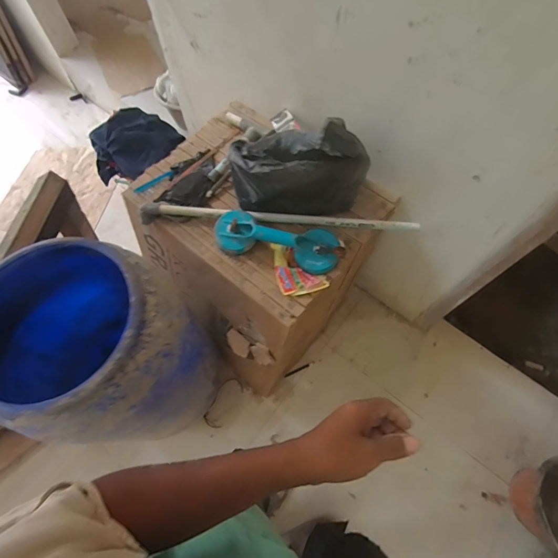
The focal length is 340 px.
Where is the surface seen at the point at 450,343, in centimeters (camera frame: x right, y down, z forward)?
(68.5, 25.9, 137.7)

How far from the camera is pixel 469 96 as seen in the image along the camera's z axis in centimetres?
64.4

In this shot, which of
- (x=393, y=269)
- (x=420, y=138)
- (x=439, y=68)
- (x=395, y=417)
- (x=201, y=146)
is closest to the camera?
(x=395, y=417)

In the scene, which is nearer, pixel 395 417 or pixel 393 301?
pixel 395 417

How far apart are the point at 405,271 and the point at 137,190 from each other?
36.51 inches

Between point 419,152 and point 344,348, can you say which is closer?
point 419,152

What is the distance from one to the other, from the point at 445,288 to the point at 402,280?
0.613ft

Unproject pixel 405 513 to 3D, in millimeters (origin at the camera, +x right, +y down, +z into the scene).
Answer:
(415, 770, 1134)

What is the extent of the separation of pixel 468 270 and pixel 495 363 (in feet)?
1.95

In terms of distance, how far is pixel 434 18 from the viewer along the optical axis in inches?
23.24

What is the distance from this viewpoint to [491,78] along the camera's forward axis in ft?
1.98

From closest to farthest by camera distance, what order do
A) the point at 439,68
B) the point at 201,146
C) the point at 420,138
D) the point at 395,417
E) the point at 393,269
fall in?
the point at 395,417, the point at 439,68, the point at 420,138, the point at 201,146, the point at 393,269

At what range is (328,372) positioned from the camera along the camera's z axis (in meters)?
1.35

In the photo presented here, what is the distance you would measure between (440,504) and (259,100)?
1.42 metres

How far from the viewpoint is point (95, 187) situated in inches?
66.85

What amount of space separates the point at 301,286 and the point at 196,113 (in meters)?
0.86

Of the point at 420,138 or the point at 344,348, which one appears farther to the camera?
the point at 344,348

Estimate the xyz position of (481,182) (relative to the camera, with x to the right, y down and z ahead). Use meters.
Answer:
(0.440, -0.210, 0.752)

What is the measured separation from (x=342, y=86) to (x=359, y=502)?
4.089 ft

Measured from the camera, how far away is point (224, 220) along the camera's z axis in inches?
33.59

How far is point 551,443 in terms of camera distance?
48.90 inches

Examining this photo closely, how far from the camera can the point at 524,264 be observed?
172.8 centimetres

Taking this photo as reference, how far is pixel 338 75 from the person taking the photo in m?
0.81
